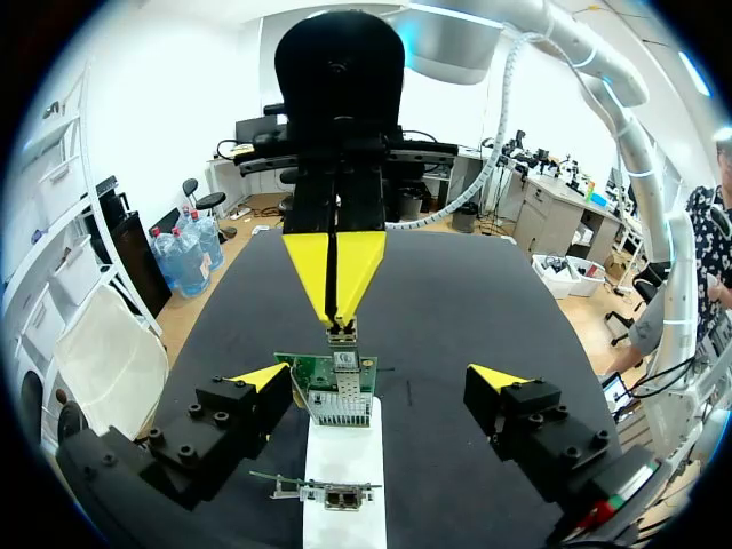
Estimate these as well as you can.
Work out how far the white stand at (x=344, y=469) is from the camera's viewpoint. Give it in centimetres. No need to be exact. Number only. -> 19
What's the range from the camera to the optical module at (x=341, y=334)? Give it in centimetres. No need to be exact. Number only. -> 12
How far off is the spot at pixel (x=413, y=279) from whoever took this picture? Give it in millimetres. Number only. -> 441
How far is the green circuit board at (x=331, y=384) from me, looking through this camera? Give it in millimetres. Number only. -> 159
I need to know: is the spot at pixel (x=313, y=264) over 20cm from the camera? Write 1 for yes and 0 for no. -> 0
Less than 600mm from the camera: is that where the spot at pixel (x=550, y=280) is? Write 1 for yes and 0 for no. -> 0
